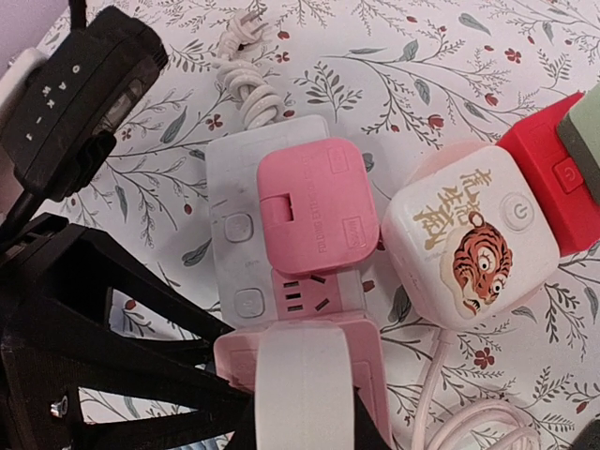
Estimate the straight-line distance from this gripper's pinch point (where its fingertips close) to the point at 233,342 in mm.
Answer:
30

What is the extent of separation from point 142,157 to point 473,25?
0.994 ft

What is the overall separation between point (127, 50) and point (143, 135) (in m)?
0.202

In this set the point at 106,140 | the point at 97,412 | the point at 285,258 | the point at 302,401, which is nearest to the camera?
the point at 302,401

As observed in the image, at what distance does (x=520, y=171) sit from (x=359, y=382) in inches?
4.03

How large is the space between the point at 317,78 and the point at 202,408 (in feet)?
0.721

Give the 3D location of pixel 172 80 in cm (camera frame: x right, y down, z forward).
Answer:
(-11.3, -12.6, 24.7)

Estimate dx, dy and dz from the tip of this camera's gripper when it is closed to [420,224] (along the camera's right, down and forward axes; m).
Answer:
(0.039, -0.052, 0.012)

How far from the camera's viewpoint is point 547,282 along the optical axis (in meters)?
0.166

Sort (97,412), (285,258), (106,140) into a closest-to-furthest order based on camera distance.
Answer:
(106,140) → (285,258) → (97,412)

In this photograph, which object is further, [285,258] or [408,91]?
[408,91]

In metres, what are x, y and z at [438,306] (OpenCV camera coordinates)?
(0.046, 0.028, 0.100)

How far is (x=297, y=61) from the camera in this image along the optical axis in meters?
0.229

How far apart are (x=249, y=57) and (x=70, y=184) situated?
0.211 meters

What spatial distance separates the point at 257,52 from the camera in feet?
0.780

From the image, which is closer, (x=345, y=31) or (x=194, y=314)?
(x=194, y=314)

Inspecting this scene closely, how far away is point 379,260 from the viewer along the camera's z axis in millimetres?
189

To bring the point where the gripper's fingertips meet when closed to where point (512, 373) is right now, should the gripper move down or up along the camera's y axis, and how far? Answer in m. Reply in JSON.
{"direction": "down", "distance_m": 0.043}

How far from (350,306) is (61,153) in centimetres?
13.9

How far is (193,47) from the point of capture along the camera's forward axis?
25.2cm

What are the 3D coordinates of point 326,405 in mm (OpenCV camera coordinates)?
(6, 41, 64)

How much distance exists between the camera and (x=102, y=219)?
0.229 metres

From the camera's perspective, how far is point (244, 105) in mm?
219

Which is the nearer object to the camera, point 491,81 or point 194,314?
point 194,314

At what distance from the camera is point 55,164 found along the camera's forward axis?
0.201 ft

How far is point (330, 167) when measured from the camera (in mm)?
156

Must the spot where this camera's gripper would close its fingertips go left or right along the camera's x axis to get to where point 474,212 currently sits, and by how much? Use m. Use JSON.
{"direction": "right", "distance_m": 0.060}
